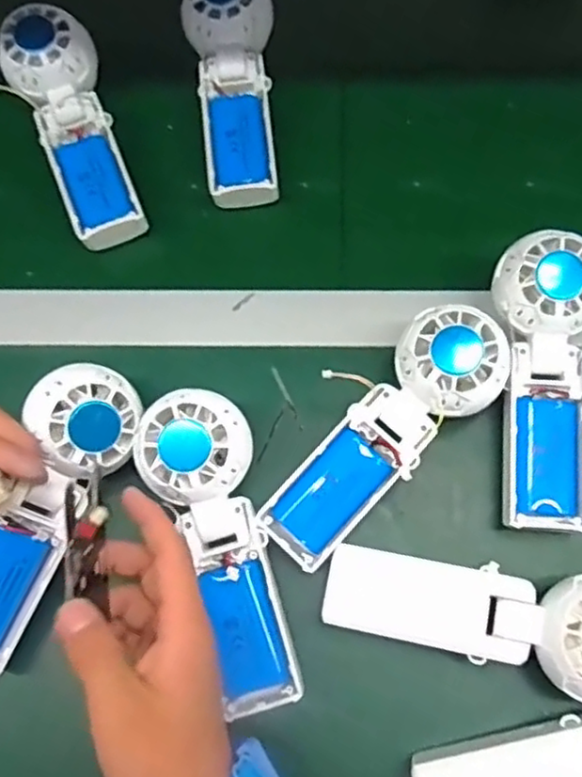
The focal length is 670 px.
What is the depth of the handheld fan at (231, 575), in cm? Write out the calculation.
Edge pixels: (174, 390), (272, 708)
Actual size ≈ 18.1 cm
Apparent size = sqrt((272 - 174)^2 + (708 - 390)^2) = 333 px
Distance from the camera = focal length * actual size / apparent size = 670 * 18.1 / 333 = 36.4 cm
